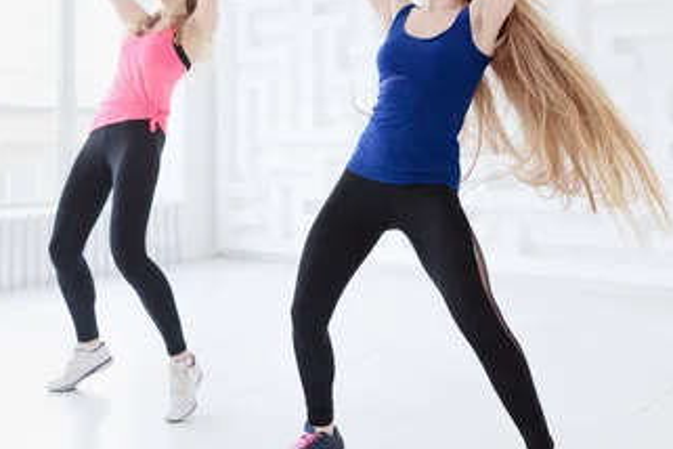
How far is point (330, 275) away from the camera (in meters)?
1.70

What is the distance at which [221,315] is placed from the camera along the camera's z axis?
334cm

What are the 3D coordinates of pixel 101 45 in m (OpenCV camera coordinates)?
(-1.30, -0.99, 4.73)

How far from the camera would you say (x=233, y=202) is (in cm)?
485

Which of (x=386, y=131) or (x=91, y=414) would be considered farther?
(x=91, y=414)

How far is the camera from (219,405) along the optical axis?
223cm

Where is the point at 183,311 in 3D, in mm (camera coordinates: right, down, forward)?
(-595, 336, 3418)

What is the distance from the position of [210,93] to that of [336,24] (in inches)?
37.3

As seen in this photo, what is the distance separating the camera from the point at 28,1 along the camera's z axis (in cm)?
429

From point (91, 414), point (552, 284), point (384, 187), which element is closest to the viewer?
point (384, 187)

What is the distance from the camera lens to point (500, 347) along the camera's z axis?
61.9 inches

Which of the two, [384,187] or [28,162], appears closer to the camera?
[384,187]

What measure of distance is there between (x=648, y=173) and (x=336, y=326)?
1507mm

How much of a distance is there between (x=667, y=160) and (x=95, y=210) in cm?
240

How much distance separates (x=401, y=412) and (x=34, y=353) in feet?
3.96

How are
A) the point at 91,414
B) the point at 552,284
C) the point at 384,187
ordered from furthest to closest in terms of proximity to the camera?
the point at 552,284 > the point at 91,414 > the point at 384,187

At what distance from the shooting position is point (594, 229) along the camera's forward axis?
3829 mm

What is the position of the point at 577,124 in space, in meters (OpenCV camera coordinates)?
(0.48, -0.20, 1.80)

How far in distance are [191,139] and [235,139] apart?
9.6 inches

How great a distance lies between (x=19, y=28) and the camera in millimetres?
4271

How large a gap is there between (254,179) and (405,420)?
9.09 feet

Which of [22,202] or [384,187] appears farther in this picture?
[22,202]

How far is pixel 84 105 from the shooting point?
4636mm
